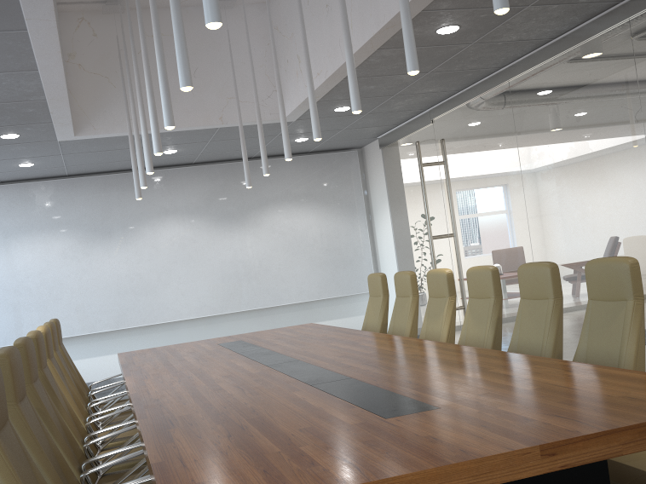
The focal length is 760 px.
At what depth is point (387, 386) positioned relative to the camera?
4087 millimetres

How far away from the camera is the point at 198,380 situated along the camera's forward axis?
5.30m

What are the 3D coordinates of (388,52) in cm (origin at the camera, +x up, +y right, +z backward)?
(180, 62, -727)

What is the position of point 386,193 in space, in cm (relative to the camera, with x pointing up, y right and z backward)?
(81, 104, -1255)

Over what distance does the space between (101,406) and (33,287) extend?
4.52 metres

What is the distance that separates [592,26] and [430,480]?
5.85m

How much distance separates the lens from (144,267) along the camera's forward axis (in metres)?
12.0

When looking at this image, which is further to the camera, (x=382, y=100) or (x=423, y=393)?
(x=382, y=100)

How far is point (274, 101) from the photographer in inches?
382

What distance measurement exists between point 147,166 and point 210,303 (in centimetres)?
565

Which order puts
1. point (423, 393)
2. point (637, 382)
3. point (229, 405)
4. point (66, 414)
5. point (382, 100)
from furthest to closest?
point (382, 100) → point (66, 414) → point (229, 405) → point (423, 393) → point (637, 382)

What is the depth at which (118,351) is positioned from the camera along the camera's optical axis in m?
12.0

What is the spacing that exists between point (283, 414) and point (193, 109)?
6.41m

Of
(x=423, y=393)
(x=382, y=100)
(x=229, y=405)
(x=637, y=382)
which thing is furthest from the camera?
(x=382, y=100)

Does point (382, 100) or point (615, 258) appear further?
point (382, 100)

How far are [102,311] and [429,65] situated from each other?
261 inches

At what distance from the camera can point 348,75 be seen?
5.40 m

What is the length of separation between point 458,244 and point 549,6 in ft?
13.9

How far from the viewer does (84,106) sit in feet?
29.6

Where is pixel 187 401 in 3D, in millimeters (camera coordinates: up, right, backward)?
(-949, -807, -4438)

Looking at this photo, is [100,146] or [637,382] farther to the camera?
[100,146]

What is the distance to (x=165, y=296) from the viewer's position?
12097 mm

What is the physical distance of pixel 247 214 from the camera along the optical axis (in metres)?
12.6
